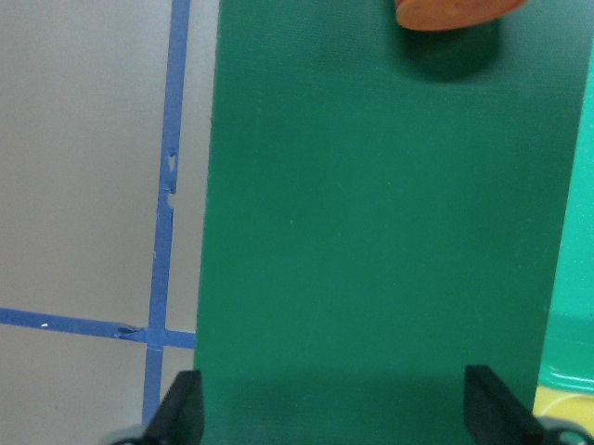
Can you see whether the surface at x=200, y=298 or the surface at x=102, y=375 is farther from the camera?
Answer:
surface at x=102, y=375
Which of the two, the surface at x=425, y=428 or the surface at x=32, y=341, is further from the camera?
Answer:
surface at x=32, y=341
How far is it from the conveyor belt at pixel x=371, y=233 over to the surface at x=453, y=286 (centimeters)? Roughly is fine.
Answer:
4
The conveyor belt at pixel x=371, y=233 closer than 30 cm to the lens?
Answer:
yes
the surface at x=453, y=286 further than 40 cm from cam
Answer:
no
